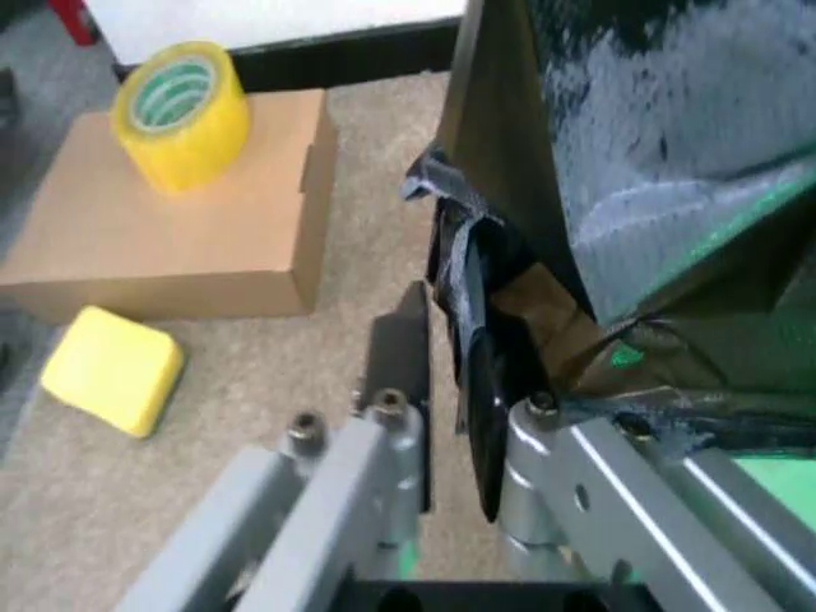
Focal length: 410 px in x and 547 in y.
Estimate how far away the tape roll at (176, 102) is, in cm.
39.7
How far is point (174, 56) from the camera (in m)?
0.422
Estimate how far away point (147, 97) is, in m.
0.417
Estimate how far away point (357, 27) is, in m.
0.486
